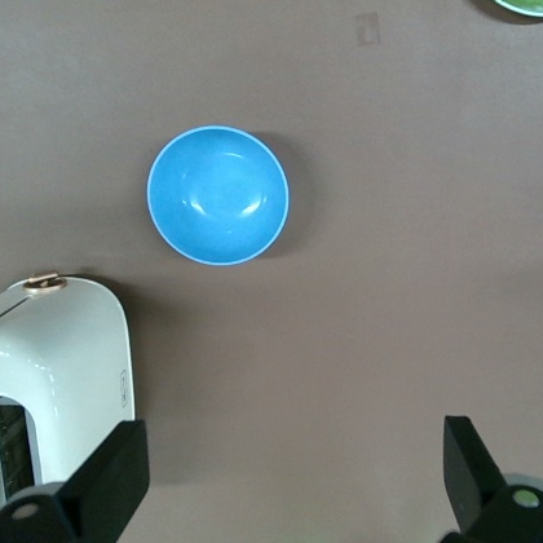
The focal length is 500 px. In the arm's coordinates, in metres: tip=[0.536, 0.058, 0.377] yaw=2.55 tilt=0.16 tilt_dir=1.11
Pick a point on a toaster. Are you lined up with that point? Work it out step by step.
Toaster: pixel (34, 358)
Where the gripper would land: (312, 209)
Offset right in the image ≈ -0.226 m
Offset up in the image ≈ -0.089 m
Image right, in the arm's axes = (cos(yaw), sin(yaw)) = (cos(2.55), sin(2.55)) = (-0.830, 0.558)
Image up, in the arm's axes = (-sin(yaw), cos(yaw)) = (-0.558, -0.830)
Move = offset right × image right + offset up × image up = -0.226 × (-0.830, 0.558) + (-0.089) × (-0.558, -0.830) = (0.237, -0.052) m
New position = tip + move = (0.536, 0.058) + (0.237, -0.052) = (0.773, 0.006) m
Length of the move = √(0.237² + (-0.052)²) = 0.243 m
Lined up (within 0.02 m)? 0.243 ≥ 0.02, so no
